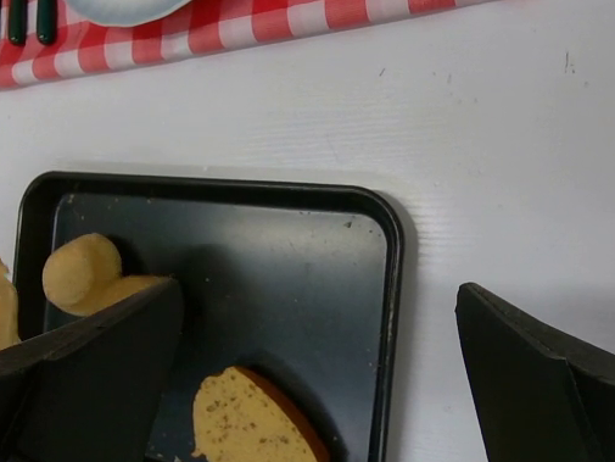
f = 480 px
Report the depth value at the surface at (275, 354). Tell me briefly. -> I'd say 34.9 cm.
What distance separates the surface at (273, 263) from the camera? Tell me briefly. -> About 35.2 cm.
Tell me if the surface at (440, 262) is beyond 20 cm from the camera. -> Yep.
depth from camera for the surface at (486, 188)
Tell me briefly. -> 29.5 cm from the camera.
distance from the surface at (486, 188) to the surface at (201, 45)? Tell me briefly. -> Straight line: 23.8 cm.
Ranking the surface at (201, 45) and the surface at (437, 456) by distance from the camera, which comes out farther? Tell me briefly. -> Farther: the surface at (201, 45)
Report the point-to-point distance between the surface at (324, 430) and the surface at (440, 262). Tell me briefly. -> Approximately 14.3 cm.
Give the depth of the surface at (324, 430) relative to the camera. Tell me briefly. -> Looks like 33.3 cm.
